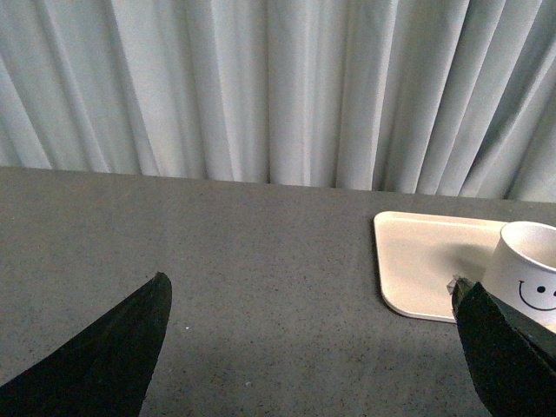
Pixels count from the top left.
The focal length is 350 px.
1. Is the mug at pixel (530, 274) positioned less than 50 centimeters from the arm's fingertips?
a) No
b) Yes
b
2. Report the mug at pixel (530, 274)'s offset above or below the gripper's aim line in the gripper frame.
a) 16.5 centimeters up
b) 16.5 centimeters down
b
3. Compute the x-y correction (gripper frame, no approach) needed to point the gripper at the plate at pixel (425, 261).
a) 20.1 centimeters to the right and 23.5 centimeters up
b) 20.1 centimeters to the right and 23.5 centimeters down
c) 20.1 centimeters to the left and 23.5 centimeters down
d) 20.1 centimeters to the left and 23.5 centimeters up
b
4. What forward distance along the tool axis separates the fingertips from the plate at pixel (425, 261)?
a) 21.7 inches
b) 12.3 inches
b
